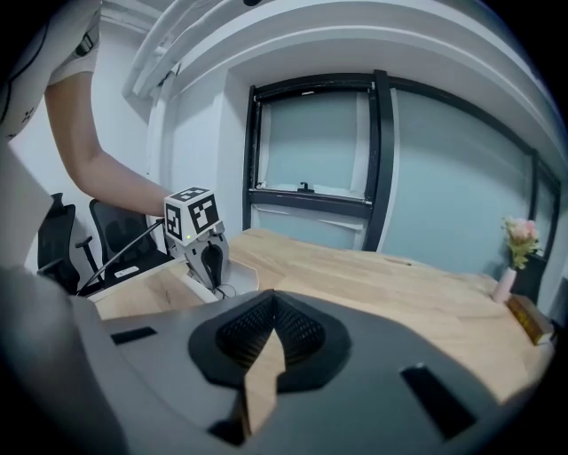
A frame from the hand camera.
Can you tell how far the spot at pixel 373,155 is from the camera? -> roughly 0.632 m
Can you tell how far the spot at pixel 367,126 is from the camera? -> roughly 0.626 m
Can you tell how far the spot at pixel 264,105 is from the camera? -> roughly 0.803 m
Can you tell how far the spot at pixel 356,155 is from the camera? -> roughly 0.706 m
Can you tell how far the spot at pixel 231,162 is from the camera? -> roughly 0.810 m
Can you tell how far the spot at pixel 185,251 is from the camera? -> roughly 0.206 m
